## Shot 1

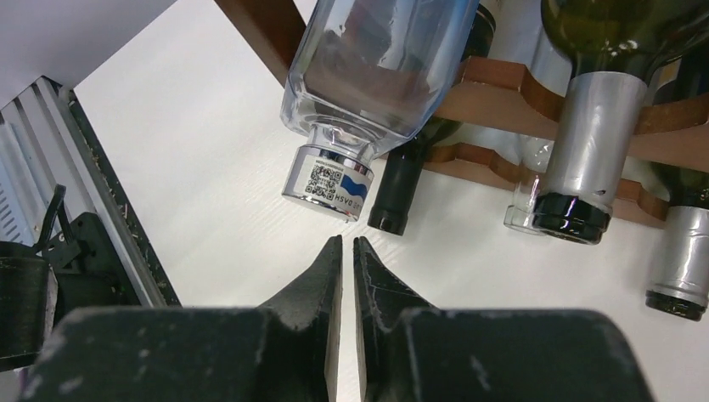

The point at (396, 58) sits 135 mm from the camera.
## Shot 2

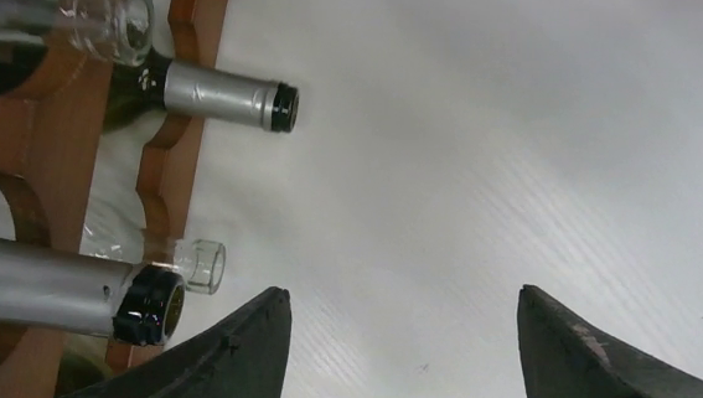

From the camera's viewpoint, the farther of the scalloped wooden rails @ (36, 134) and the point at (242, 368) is the scalloped wooden rails @ (36, 134).
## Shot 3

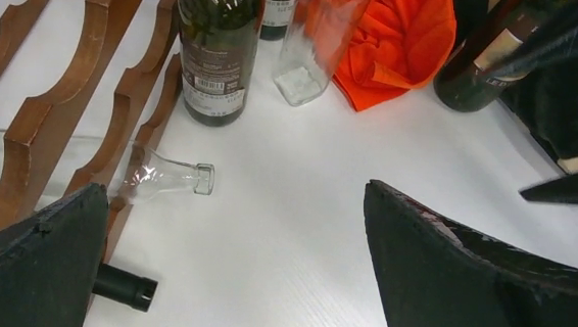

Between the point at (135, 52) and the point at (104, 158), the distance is 236 mm.
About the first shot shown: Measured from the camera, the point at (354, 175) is 140 mm away.
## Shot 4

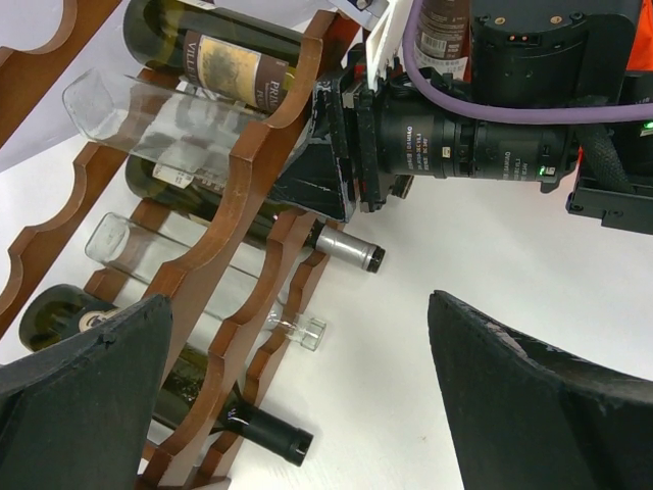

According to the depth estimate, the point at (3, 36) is 478 mm from the camera.
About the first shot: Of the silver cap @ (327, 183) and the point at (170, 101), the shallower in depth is the silver cap @ (327, 183).
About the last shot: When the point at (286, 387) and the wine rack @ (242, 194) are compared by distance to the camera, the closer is the wine rack @ (242, 194).
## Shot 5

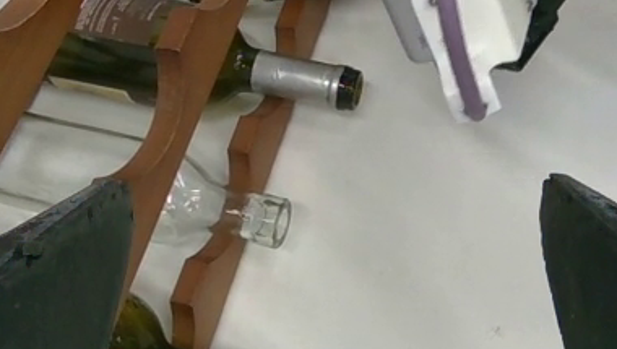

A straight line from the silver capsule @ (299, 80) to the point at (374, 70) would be 67 mm long.
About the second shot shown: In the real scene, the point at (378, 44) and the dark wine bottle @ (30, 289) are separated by 232 mm, point to point.
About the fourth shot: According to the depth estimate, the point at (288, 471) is 411 mm from the camera.
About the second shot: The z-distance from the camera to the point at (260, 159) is 340 mm.
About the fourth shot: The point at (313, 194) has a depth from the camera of 318 mm.
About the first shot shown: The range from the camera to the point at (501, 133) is 291 mm.
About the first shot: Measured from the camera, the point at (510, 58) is 314 mm away.
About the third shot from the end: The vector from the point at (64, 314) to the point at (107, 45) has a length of 197 mm.
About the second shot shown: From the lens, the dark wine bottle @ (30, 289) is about 187 mm away.
